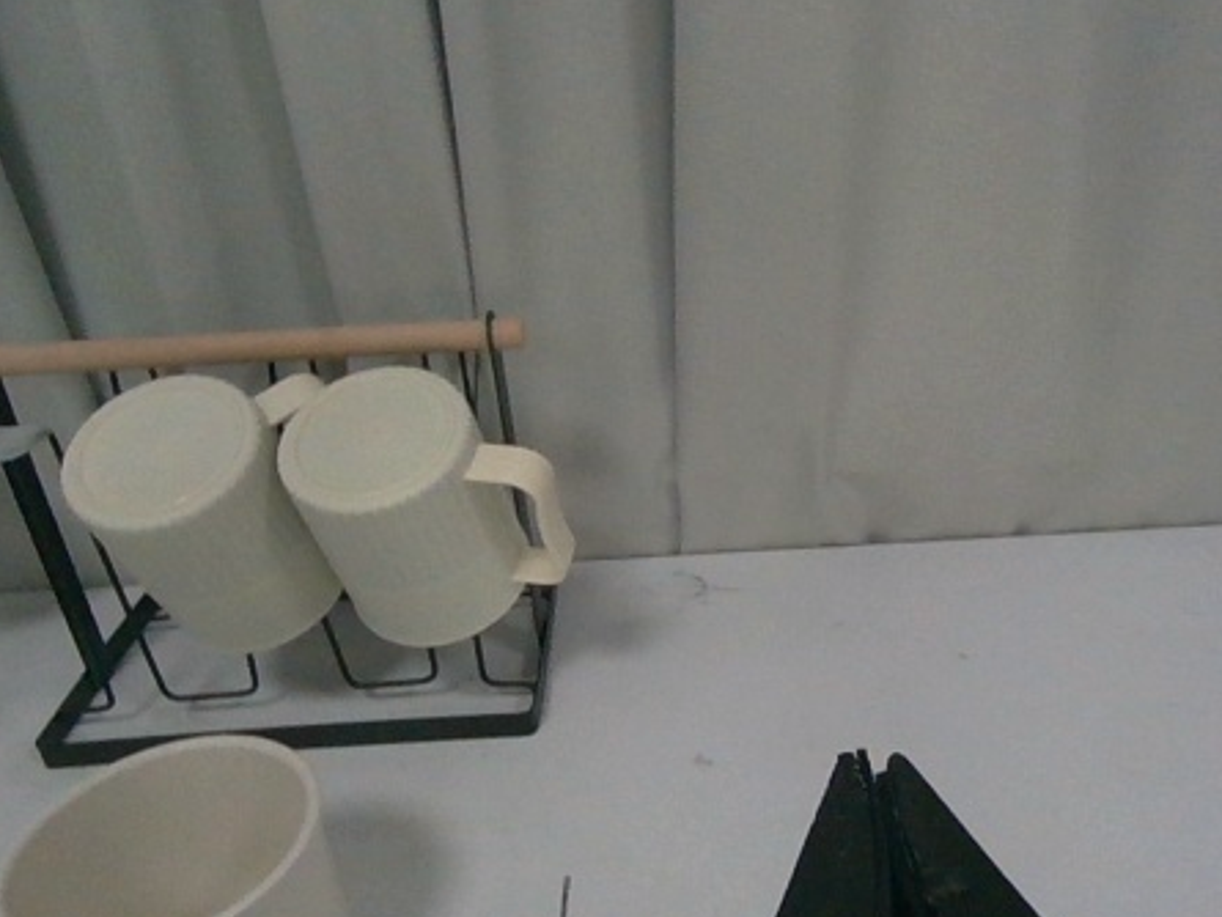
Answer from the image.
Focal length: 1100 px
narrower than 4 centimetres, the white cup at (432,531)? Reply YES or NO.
NO

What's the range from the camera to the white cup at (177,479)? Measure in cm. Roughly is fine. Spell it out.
Forty centimetres

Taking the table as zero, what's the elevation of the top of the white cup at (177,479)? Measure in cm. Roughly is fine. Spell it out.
Seventeen centimetres

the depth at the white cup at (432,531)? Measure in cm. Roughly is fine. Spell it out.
Forty-two centimetres

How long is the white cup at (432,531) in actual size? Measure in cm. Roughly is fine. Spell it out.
Twelve centimetres

